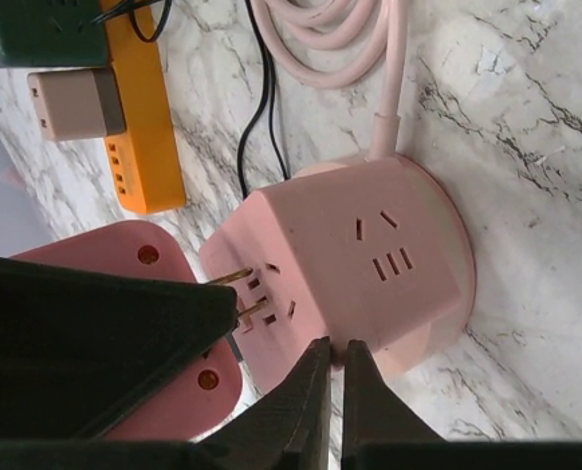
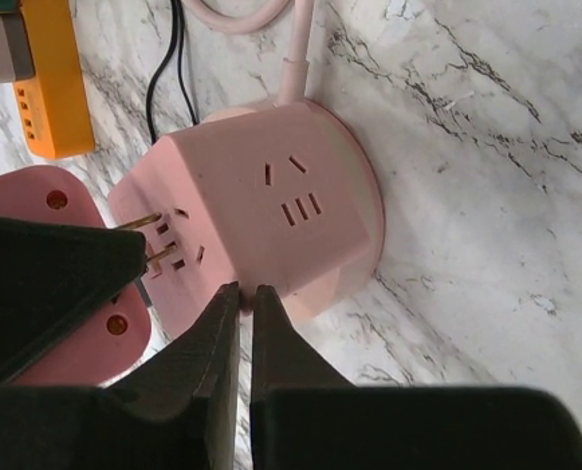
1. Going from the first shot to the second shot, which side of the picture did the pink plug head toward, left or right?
left
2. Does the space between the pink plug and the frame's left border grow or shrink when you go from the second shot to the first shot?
grow
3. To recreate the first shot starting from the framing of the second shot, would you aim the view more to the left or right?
left
